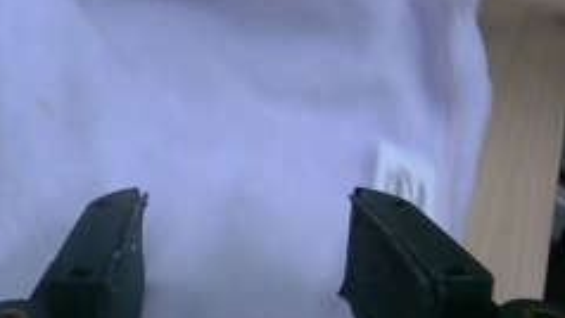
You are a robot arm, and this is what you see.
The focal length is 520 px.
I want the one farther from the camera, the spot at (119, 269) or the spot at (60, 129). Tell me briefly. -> The spot at (60, 129), I'd say.
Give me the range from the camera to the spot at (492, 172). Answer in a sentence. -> It's roughly 22.5 centimetres from the lens.
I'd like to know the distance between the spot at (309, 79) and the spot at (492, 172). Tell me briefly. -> approx 8.5 centimetres
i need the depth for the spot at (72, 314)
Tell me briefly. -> Roughly 6.6 centimetres.
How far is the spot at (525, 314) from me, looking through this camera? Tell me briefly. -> Somewhere near 7.1 centimetres.
